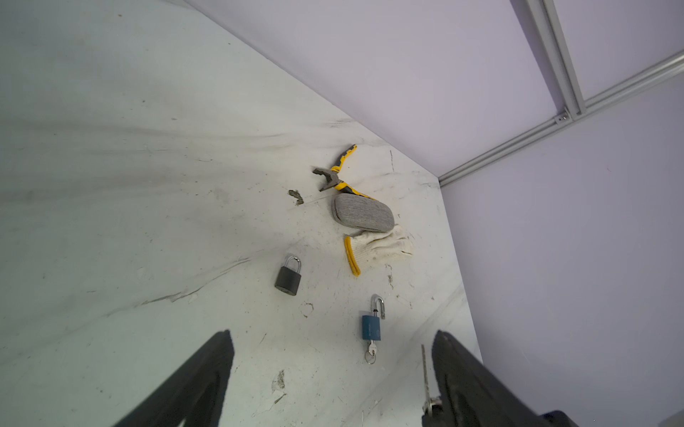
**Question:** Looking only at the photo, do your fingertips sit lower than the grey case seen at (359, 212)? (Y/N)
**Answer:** Y

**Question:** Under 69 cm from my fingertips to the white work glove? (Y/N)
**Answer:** Y

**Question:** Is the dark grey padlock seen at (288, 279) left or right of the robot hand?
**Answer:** left

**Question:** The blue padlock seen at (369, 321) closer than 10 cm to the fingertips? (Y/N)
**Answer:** N

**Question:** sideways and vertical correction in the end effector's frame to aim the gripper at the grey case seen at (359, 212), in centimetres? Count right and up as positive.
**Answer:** 5, -12

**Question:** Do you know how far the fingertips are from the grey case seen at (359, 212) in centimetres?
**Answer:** 36

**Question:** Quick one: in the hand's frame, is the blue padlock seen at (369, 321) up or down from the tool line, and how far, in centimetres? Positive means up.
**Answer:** -25

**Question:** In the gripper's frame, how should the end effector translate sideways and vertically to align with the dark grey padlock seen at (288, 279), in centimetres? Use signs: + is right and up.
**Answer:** -6, -14

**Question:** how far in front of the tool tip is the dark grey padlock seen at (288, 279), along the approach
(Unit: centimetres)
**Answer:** 20

